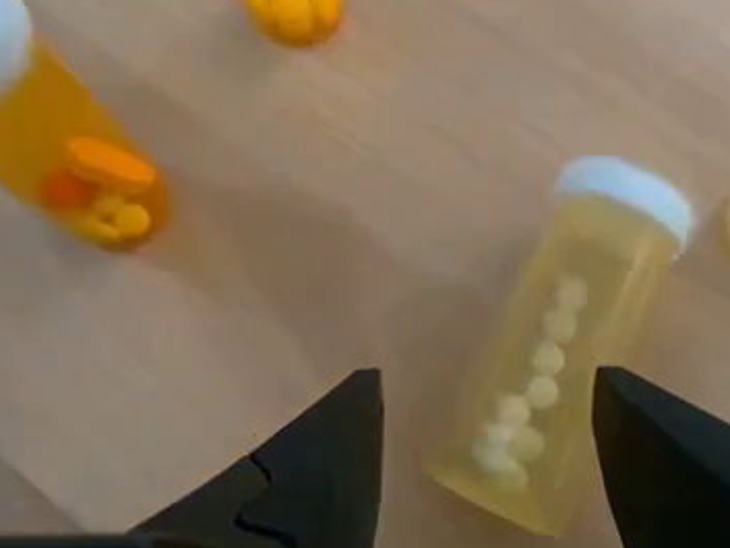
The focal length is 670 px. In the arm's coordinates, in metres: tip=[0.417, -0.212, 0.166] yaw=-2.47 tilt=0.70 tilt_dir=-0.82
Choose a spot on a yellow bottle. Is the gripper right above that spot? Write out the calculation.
Yellow bottle: at (557, 352)
Where the gripper would land: (496, 406)
Gap right in the picture ≈ 0.011 m
Gap up in the picture ≈ 0.009 m
Picture right, in the arm's axes = (cos(yaw), sin(yaw)) = (cos(-2.47), sin(-2.47)) = (-0.783, -0.622)
Picture up, in the arm's axes = (-sin(yaw), cos(yaw)) = (0.622, -0.783)
Move = gap right × picture right + gap up × picture up = 0.011 × (-0.783, -0.622) + 0.009 × (0.622, -0.783) = (-0.003, -0.014) m
Goal = tip + move = (0.417, -0.212) + (-0.003, -0.014) = (0.414, -0.226) m
Distance to move = √((-0.003)² + (-0.014)²) = 0.014 m
Lined up (within 0.02 m)? 0.014 < 0.02, so yes
